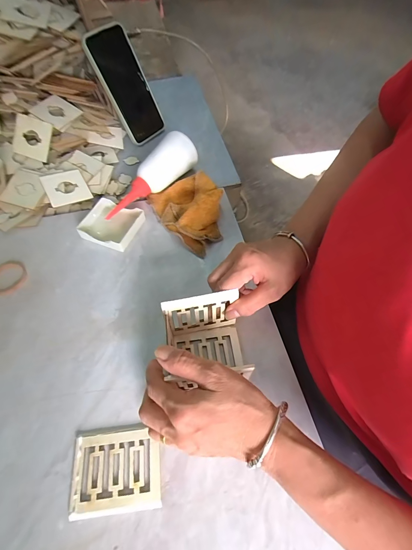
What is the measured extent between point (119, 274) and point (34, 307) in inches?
4.42

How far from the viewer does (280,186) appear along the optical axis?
143.4cm

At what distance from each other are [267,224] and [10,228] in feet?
3.58

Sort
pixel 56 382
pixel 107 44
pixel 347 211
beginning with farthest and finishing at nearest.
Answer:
pixel 107 44, pixel 56 382, pixel 347 211

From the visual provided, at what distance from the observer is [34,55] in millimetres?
455

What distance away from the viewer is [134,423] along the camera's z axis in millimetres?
287

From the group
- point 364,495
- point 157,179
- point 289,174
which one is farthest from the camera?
point 289,174

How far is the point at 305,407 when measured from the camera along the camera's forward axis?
0.29 m

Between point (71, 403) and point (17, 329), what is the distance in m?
0.12

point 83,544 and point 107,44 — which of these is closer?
point 83,544

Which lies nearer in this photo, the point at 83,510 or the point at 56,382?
the point at 83,510

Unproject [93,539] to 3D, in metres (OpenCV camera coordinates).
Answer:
(-0.098, 0.228, 0.244)

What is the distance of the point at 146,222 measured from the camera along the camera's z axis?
1.425ft

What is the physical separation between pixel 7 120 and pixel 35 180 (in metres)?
0.16

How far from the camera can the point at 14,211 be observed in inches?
17.43

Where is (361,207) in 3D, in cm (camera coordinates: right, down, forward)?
(11.9, -5.2, 21.7)

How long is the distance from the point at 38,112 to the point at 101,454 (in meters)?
0.53

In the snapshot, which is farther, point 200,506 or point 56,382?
point 56,382

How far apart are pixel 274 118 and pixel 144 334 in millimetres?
1854

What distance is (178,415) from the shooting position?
219 millimetres

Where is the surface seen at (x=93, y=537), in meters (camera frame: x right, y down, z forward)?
(-0.097, 0.227, 0.245)

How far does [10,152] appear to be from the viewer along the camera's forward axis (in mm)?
488

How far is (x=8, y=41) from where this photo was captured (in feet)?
1.43
